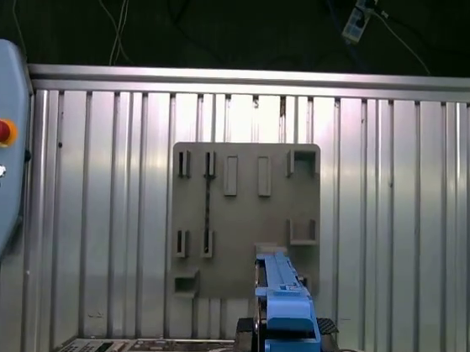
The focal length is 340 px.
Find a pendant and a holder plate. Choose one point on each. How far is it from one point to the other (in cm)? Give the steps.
Pendant: pixel (7, 151), depth ~ 43.2 cm
Holder plate: pixel (247, 222), depth ~ 47.0 cm
Difference across the image ~ 32.7 cm
Depth difference = 47.0 - 43.2 = 3.8 cm
Total distance = sqrt(difference across the image**2 + depth difference**2) = sqrt(32.7**2 + 3.8**2) = 32.9 cm
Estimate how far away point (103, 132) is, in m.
0.476
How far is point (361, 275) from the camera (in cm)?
48.1
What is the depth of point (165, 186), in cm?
47.6
